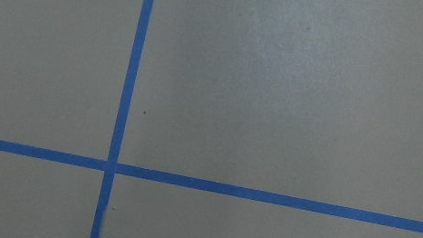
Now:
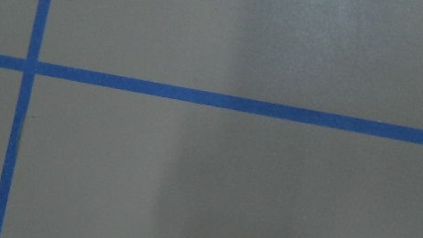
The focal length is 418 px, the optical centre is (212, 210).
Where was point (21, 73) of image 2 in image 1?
[103, 172]
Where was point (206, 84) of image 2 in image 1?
[258, 185]
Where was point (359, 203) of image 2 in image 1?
out of view
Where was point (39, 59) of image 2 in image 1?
[118, 161]
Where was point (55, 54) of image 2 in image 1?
[132, 158]
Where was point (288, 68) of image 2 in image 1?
[323, 174]
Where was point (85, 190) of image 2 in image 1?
out of view
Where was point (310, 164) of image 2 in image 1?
out of view
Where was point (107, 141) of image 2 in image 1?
[177, 229]
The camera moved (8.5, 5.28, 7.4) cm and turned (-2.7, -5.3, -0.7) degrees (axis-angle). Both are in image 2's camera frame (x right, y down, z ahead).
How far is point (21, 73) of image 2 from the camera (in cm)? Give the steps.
In image 1: (103, 172)
Lens distortion: small
With the camera's turn undone = (103, 172) rotated by (2.7, 5.3, 0.7) degrees = (144, 152)
Shift in x = 144 - 21 = 123 px
Pixels from centre = 144 - 212 = -68 px
Depth = (focal length × move right - pixels from centre × move ahead) / shift = (418 × 8.5 - (-68) × 7.4) / 123 = (3553 - (-503.2)) / 123 = 4056.2 / 123 = 33.0 cm
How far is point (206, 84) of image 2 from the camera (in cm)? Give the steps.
In image 1: (258, 185)
Lens distortion: small
With the camera's turn undone = (258, 185) rotated by (2.7, 5.3, 0.7) degrees = (298, 165)
Shift in x = 298 - 206 = 92 px
Pixels from centre = 298 - 212 = 86 px
Depth = (focal length × move right - pixels from centre × move ahead) / shift = (418 × 8.5 - 86 × 7.4) / 92 = (3553 - 636.4) / 92 = 2916.6 / 92 = 31.7 cm
